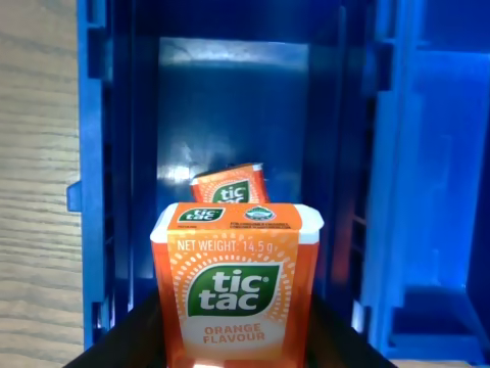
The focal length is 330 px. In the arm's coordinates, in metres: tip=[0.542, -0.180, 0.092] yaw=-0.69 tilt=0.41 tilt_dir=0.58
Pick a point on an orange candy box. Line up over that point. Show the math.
Orange candy box: at (238, 286)
Where the gripper would land: (229, 307)
Offset right in the image ≈ 0.000 m
Offset up in the image ≈ 0.014 m
Image right, in the arm's axes = (cos(yaw), sin(yaw)) = (cos(-0.69), sin(-0.69)) = (0.771, -0.637)
Image up, in the arm's axes = (-sin(yaw), cos(yaw)) = (0.637, 0.771)
Move = offset right × image right + offset up × image up = 0.000 × (0.771, -0.637) + 0.014 × (0.637, 0.771) = (0.009, 0.011) m
New position = tip + move = (0.542, -0.180) + (0.009, 0.011) = (0.551, -0.169) m
Distance to move = √(0.009² + 0.011²) = 0.014 m
Lined up before the move (within 0.02 m)? 0.014 < 0.02, so yes
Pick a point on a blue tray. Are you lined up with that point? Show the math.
Blue tray: at (108, 153)
Where the gripper would land: (229, 307)
Offset right in the image ≈ -0.036 m
Offset up in the image ≈ 0.044 m
Image right, in the arm's axes = (cos(yaw), sin(yaw)) = (cos(-0.69), sin(-0.69)) = (0.771, -0.637)
Image up, in the arm's axes = (-sin(yaw), cos(yaw)) = (0.637, 0.771)
Move = offset right × image right + offset up × image up = -0.036 × (0.771, -0.637) + 0.044 × (0.637, 0.771) = (0.000, 0.057) m
New position = tip + move = (0.542, -0.180) + (0.000, 0.057) = (0.542, -0.123) m
Distance to move = √(0.000² + 0.057²) = 0.057 m
Lined up (within 0.02 m)? 0.057 ≥ 0.02, so no
